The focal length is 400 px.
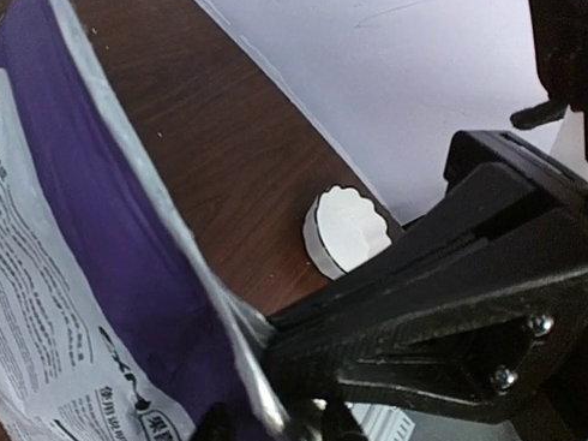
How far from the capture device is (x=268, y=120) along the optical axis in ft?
1.92

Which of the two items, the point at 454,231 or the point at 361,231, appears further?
the point at 361,231

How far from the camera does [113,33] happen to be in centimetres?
47.9

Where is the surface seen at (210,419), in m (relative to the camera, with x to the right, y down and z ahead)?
(-0.018, 0.044, 0.081)

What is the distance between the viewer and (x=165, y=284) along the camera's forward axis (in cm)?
8.3

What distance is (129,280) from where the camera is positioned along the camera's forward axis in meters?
0.09

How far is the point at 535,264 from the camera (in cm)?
7.5

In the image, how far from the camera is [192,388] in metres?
0.09

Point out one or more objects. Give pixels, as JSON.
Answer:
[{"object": "bag", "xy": [59, 248]}]

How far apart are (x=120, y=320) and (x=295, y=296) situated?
39.8 centimetres

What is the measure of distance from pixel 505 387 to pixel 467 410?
13 mm

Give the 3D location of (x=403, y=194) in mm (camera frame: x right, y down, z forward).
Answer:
(199, -47, 714)

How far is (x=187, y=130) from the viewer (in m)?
0.49

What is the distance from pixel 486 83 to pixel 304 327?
0.58 m

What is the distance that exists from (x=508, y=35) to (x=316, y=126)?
0.36m

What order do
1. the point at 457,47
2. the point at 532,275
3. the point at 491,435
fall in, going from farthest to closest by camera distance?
the point at 491,435, the point at 457,47, the point at 532,275

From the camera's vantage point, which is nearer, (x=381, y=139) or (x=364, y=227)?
(x=364, y=227)

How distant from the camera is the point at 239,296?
0.44 m
